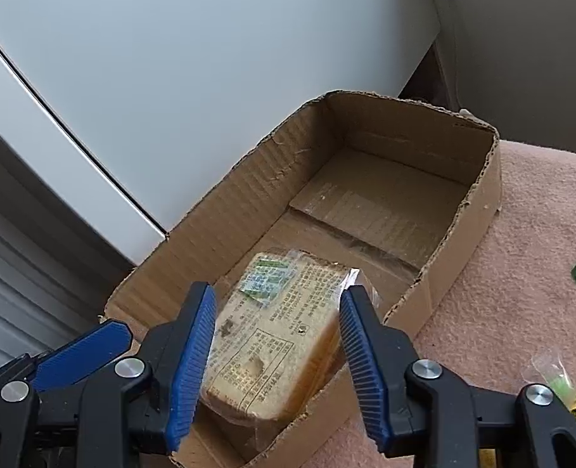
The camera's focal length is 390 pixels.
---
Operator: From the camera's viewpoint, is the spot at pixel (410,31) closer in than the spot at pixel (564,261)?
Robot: no
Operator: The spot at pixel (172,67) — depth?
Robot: 304 mm.
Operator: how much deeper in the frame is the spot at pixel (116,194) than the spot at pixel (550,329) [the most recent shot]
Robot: Roughly 113 mm.
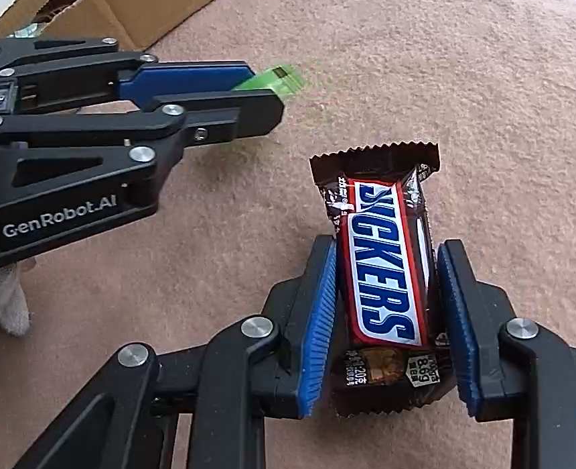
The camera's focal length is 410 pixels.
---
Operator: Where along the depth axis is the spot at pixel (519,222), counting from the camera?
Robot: I'd estimate 118 mm.
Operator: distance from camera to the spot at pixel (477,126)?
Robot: The depth is 138 mm.
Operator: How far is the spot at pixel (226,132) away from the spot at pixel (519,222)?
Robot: 99 mm
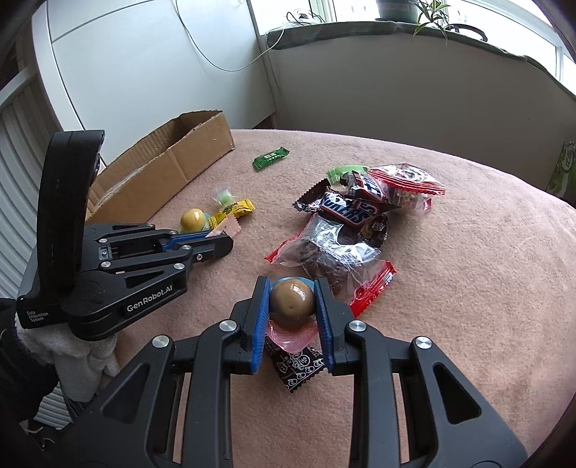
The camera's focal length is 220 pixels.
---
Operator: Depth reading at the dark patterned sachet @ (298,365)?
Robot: The camera is 107 mm from the dark patterned sachet @ (298,365).
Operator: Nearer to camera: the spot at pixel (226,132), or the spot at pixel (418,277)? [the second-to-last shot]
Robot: The spot at pixel (418,277) is nearer.
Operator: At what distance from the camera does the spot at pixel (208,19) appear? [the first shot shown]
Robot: About 313 mm.
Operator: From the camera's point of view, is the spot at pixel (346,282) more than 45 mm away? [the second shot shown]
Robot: yes
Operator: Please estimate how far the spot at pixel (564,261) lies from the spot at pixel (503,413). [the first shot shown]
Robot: Straight line: 181 mm.
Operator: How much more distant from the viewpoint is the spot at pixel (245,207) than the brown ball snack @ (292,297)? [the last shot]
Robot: By about 103 mm.
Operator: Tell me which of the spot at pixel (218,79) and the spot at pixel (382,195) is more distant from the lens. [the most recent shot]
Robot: the spot at pixel (218,79)
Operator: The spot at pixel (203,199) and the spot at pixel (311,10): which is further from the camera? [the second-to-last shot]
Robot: The spot at pixel (311,10) is more distant.
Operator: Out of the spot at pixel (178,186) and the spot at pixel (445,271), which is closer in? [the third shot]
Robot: It looks like the spot at pixel (445,271) is nearer.
